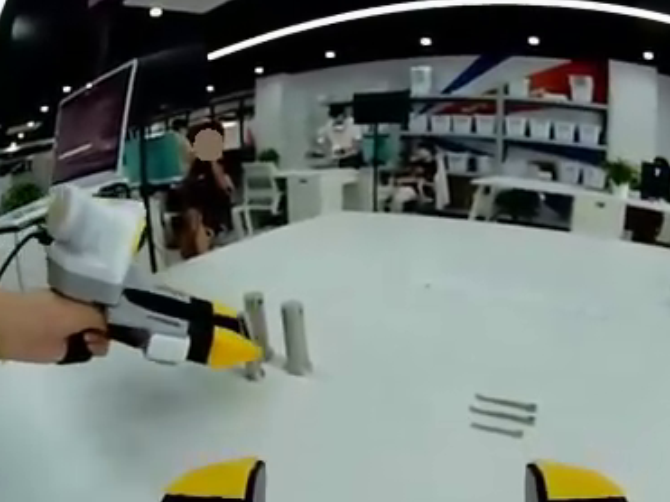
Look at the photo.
depth reading for the spot at (293, 293)	53.9 cm
estimated 3D distance, the spot at (114, 423) to the spot at (414, 0)	459.0 cm
the spot at (114, 423) distance from viewpoint	25.9 cm
the spot at (553, 201) z-depth	383.0 cm
depth reading for the spot at (414, 0)	359.1 cm
distance camera to the spot at (600, 251)	74.4 cm
viewer distance to the spot at (239, 345)	29.3 cm
